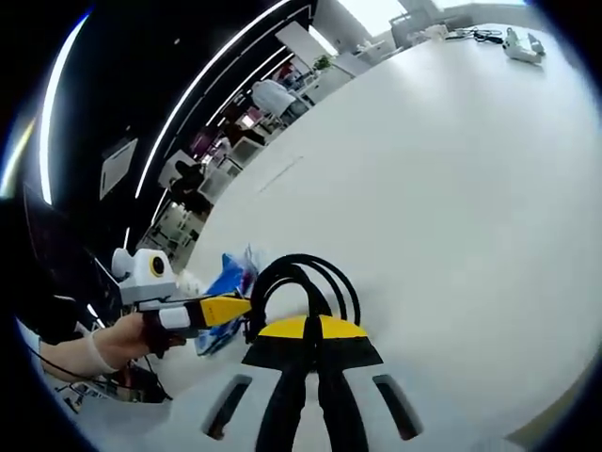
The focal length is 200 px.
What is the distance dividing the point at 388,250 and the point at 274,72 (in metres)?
6.029

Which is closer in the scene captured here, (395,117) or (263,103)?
(395,117)

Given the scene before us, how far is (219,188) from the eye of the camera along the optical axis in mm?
2863

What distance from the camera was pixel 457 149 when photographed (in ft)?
0.556

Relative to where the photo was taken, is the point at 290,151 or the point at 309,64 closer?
the point at 290,151

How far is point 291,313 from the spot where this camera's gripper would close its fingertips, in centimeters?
9.7

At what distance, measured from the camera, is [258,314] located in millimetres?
176

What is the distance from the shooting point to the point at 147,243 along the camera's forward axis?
14.059 feet

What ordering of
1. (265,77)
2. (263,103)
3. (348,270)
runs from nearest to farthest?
1. (348,270)
2. (263,103)
3. (265,77)

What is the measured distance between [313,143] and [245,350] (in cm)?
49.3

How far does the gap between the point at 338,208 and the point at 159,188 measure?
630.9 cm

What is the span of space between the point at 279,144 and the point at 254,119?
2.770 m

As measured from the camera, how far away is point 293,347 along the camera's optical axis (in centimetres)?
7.6

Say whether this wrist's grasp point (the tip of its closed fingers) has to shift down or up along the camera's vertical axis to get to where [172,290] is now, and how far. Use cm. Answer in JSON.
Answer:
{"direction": "down", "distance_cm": 2.4}

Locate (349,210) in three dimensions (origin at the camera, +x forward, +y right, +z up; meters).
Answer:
(0.245, 0.049, 0.023)

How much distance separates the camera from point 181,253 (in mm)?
4499

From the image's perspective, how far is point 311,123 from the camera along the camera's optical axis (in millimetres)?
677

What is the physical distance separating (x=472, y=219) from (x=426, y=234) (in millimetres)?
46

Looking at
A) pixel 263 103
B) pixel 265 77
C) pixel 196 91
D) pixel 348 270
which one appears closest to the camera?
pixel 348 270

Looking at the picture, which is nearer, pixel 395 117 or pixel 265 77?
pixel 395 117

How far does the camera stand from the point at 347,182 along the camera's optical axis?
0.284m

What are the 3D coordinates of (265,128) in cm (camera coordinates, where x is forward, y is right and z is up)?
(313.9, -78.8, 176.7)

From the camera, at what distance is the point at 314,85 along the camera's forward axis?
7.861ft

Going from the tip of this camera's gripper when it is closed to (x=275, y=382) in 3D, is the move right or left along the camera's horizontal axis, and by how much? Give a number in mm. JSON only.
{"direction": "left", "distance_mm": 24}

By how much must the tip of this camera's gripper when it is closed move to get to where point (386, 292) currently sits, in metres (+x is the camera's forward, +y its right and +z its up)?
(0.023, 0.052, 0.002)

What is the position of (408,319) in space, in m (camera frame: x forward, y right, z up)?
(0.124, 0.073, -0.068)

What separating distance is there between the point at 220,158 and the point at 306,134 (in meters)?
3.267
